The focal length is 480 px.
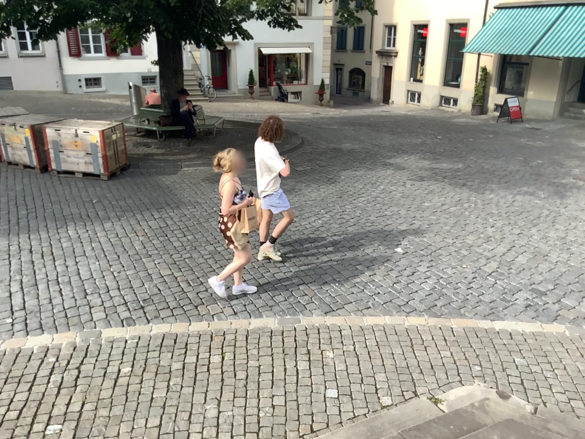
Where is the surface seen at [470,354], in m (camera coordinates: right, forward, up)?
(1.70, 4.49, -1.25)

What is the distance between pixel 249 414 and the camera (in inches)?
144

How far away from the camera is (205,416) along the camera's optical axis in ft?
11.9

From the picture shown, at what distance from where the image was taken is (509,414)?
346 cm

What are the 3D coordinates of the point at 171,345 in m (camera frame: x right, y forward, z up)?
(-1.08, 4.51, -1.17)

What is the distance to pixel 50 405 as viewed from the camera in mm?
3684

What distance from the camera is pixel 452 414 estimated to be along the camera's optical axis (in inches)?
135

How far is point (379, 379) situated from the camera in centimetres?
405

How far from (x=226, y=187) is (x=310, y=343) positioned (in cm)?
176

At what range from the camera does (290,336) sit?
4668 millimetres

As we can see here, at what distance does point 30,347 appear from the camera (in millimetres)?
4410

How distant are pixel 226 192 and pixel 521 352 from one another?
3.25 meters

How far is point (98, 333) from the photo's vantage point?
15.4ft

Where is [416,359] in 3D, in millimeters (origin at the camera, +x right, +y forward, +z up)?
(1168, 4398, -1266)

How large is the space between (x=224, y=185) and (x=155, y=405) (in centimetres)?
218
